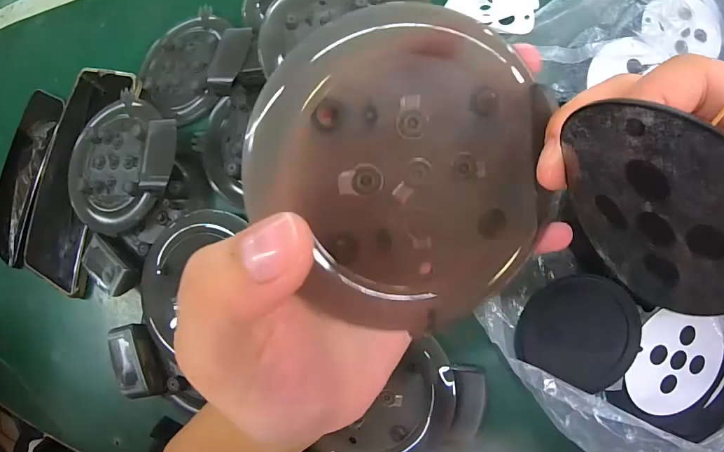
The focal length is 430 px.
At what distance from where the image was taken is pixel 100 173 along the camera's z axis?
254mm

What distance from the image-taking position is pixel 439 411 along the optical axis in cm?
20.3

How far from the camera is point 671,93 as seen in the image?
0.080 m

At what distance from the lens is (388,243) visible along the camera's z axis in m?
0.119

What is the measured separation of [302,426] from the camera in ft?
0.414

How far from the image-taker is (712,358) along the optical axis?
16.5 centimetres

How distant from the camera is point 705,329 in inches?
6.60

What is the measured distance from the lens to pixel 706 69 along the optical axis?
0.257 ft

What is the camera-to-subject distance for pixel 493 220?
12.3 cm
